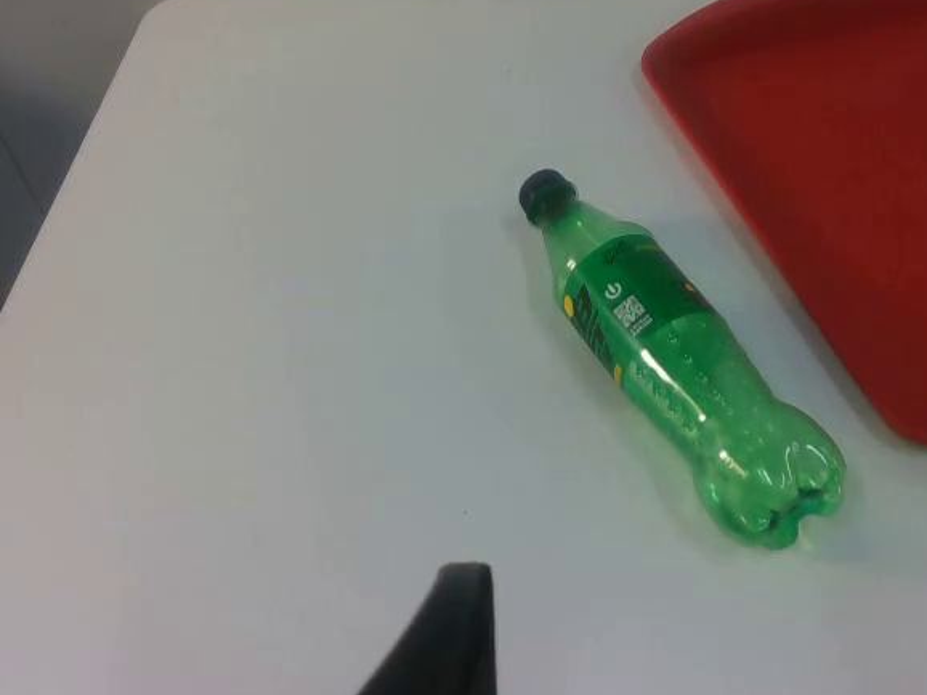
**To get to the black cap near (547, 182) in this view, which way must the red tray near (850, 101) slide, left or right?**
left

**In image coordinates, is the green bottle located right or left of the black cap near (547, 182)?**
right

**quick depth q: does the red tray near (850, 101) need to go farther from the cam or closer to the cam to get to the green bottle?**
closer

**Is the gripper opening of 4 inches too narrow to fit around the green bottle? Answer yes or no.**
no

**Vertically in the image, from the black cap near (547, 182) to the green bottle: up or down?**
down

